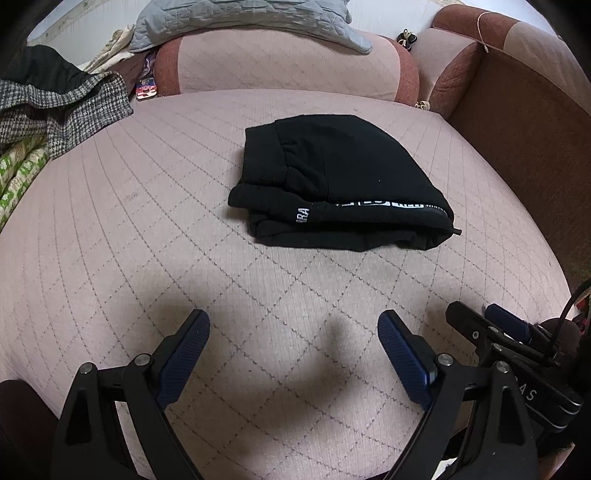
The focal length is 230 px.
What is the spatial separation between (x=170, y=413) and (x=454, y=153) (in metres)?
0.588

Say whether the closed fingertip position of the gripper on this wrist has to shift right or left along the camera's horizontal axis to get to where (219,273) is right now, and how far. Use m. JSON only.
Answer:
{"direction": "left", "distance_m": 0.056}

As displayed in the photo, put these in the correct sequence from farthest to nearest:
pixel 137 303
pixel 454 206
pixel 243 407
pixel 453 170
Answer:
pixel 453 170 > pixel 454 206 > pixel 137 303 > pixel 243 407

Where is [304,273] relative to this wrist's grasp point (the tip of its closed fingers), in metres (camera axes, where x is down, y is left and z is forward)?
(-0.014, -0.008, 0.043)

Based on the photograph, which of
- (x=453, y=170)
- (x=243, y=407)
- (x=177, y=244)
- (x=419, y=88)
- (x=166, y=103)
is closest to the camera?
(x=243, y=407)

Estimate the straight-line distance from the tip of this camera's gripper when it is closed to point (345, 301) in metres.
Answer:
0.051

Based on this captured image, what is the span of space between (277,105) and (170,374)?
1.446ft

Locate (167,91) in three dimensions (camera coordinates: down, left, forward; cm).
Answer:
(-43.3, 35.1, 44.6)

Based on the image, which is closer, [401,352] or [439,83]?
[401,352]

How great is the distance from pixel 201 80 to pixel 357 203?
579mm

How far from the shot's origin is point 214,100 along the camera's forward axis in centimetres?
38.5

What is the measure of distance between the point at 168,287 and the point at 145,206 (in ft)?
0.352

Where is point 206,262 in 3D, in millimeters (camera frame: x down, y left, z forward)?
(12, 69, 170)

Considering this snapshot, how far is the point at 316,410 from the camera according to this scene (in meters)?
0.115

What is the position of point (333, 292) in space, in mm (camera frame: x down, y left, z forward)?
(34, -30, 167)

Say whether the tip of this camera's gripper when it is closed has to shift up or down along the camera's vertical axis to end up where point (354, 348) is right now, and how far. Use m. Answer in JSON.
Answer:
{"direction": "down", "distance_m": 0.035}

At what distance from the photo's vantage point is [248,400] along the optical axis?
0.378ft

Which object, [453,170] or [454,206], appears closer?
[454,206]

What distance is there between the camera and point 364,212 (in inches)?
6.45

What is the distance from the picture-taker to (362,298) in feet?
0.541

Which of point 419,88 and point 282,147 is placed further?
point 419,88

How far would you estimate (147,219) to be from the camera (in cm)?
19.0

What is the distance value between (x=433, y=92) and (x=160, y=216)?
815 mm

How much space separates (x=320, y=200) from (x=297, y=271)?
0.188 ft

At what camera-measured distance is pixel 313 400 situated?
119 mm

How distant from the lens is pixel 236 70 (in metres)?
0.445

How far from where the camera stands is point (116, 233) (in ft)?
0.576
